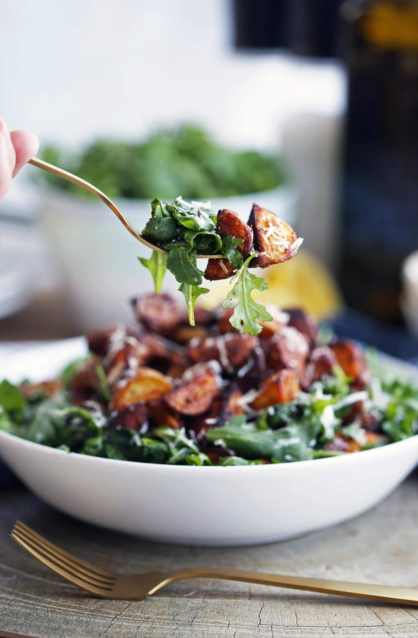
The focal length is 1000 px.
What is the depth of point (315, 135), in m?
1.161
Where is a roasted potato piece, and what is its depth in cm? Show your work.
Location: (233, 231)
Opposite edges: (218, 279), (238, 214)
Size in the image = √((238 − 218)² + (279 − 214)²) = 68 px
Actual size ≈ 3.3 cm
Depth = focal length × actual size / size in the image = 1000 × 3.3 / 68 = 48.5 cm
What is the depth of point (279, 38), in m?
1.154
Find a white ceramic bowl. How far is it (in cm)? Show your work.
Location: (119, 251)
Opposite edges: (62, 266), (295, 199)
Size in the image = √((295 − 62)² + (266 − 199)²) = 242 px
Actual size ≈ 21.4 cm
Depth = focal length × actual size / size in the image = 1000 × 21.4 / 242 = 88.4 cm
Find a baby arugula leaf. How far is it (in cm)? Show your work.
Location: (246, 300)
Opposite edges: (246, 259), (250, 333)
Size in the image = √((250 − 246)² + (333 − 259)²) = 74 px
Actual size ≈ 3.7 cm
Depth = focal length × actual size / size in the image = 1000 × 3.7 / 74 = 50.0 cm
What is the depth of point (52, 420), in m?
0.571
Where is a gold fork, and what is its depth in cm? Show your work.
Location: (103, 200)
Opposite edges: (34, 157), (220, 257)
Size in the image = √((220 − 34)² + (257 − 157)²) = 211 px
Actual size ≈ 10.1 cm
Depth = focal length × actual size / size in the image = 1000 × 10.1 / 211 = 47.9 cm
